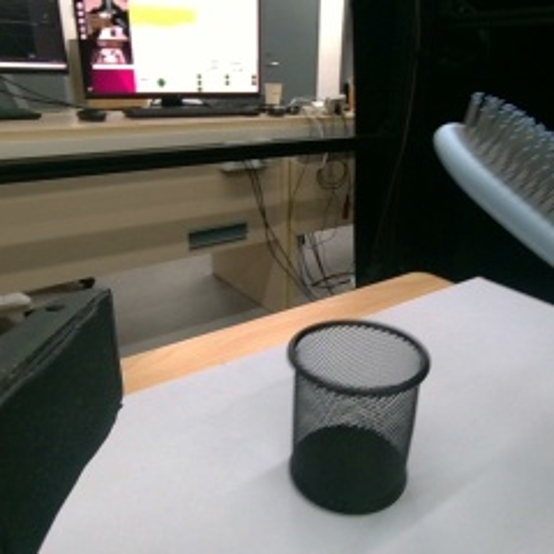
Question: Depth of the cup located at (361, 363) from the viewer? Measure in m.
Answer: 0.354 meters

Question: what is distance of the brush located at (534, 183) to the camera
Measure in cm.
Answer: 24.0 centimeters

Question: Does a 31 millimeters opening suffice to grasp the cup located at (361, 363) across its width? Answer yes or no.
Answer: no

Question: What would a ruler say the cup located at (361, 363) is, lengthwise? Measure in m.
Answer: 0.124 meters

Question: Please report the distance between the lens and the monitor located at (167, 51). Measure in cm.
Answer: 164.5 centimeters

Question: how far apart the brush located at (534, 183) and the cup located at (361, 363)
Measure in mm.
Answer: 170 millimeters

